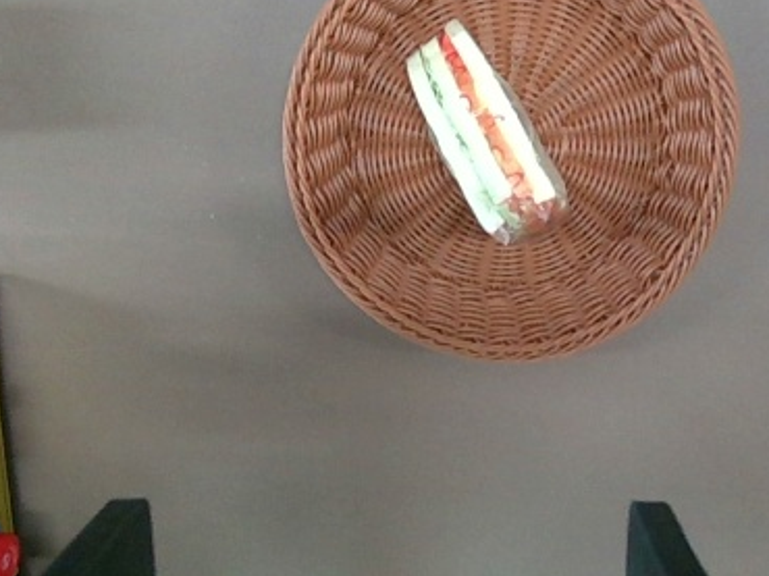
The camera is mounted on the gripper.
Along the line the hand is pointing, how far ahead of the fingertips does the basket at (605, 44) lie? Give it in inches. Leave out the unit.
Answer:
16
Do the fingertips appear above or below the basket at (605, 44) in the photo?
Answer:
below
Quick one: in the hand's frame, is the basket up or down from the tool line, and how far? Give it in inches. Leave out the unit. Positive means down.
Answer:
-5
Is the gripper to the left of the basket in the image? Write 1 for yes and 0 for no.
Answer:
1
